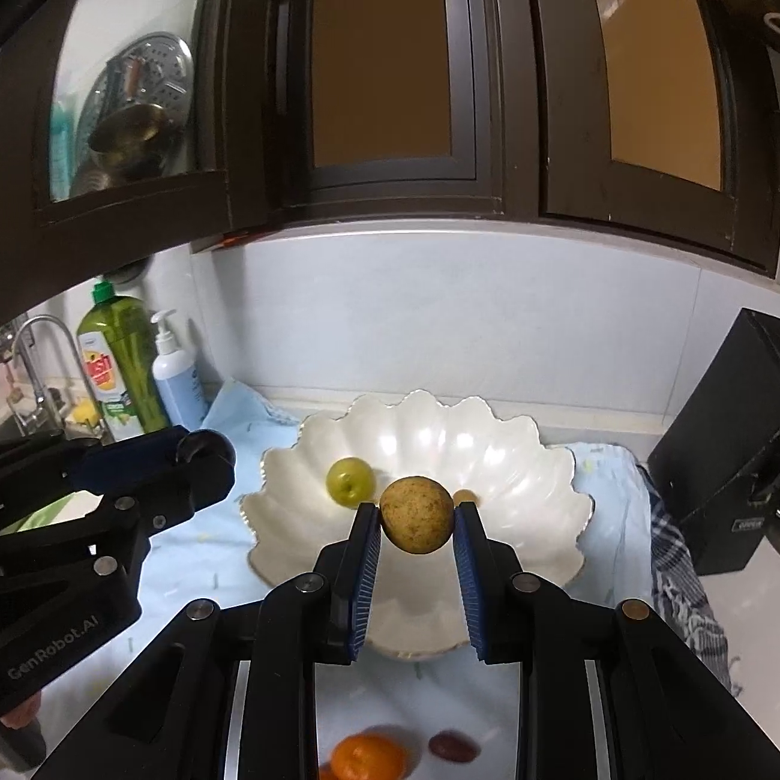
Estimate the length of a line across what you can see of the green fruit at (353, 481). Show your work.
Actual span ≈ 4.7 cm
Opposite edges: (326, 486), (375, 478)
Span in pixels = √((375 - 326)² + (486 - 478)²) = 50 px
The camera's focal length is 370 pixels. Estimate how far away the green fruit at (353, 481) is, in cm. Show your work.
Depth = focal length × actual span / span in pixels = 370 × 4.7 / 50 = 34.8 cm
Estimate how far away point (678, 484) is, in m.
0.301
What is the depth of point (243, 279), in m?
0.379
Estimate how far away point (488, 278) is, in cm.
34.0
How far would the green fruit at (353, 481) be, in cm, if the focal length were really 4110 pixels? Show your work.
Depth = focal length × actual span / span in pixels = 4110 × 4.7 / 50 = 386.3 cm
